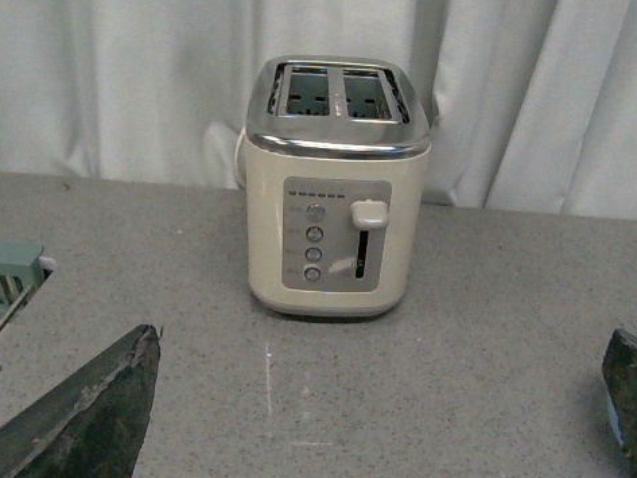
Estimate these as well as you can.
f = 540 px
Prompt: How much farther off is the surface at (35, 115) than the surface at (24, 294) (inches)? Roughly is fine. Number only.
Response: 4

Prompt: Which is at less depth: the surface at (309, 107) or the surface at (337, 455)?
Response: surface at (337, 455)

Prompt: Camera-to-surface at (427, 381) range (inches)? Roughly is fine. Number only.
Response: 17

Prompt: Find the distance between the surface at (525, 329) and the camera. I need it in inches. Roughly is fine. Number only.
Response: 20

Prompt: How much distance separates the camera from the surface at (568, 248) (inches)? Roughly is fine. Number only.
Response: 25

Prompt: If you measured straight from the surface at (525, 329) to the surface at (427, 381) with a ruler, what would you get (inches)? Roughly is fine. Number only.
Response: 5

